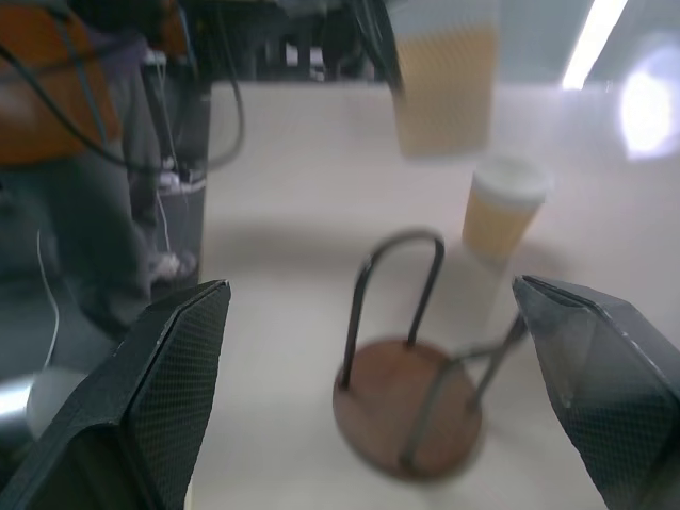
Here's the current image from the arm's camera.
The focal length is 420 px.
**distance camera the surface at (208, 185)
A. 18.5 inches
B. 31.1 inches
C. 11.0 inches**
A. 18.5 inches

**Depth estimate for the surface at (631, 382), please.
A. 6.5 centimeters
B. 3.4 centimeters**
A. 6.5 centimeters

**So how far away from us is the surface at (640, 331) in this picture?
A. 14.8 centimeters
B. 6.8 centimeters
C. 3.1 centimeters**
B. 6.8 centimeters

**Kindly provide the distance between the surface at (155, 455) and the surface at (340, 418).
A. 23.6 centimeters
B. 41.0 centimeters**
A. 23.6 centimeters

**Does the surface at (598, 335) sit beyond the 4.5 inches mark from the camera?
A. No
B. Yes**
A. No

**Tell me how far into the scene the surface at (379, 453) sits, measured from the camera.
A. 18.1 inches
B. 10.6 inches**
B. 10.6 inches

